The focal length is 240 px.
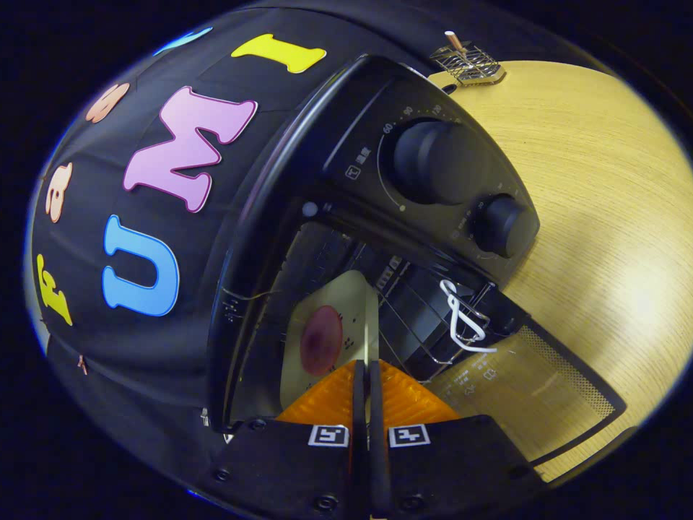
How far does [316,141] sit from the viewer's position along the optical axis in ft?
0.218

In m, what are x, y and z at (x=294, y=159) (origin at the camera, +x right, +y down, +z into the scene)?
(-0.017, -0.036, 0.068)

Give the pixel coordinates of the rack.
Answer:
[418, 325]

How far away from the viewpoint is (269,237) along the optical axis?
0.078 metres

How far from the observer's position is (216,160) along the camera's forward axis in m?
0.489

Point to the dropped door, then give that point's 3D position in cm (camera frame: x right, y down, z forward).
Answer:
[533,383], at (14.3, 10.9, 11.5)

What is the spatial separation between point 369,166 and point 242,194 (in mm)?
573

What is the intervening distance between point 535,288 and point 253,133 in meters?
0.657

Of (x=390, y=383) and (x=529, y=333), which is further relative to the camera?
(x=529, y=333)

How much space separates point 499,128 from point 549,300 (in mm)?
250

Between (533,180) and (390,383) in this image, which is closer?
(390,383)

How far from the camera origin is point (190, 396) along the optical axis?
1.976 feet

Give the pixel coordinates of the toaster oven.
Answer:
(404, 217)

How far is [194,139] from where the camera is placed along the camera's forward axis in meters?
0.439

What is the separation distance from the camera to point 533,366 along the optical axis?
122mm

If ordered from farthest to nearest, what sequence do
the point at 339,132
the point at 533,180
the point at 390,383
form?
the point at 533,180 > the point at 390,383 > the point at 339,132

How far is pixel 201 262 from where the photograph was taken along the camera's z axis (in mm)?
578

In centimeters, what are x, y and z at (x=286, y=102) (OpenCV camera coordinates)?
(-16.9, -47.6, 47.4)

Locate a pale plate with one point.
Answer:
(353, 297)

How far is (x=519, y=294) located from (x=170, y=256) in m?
0.753

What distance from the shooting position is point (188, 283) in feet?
1.903
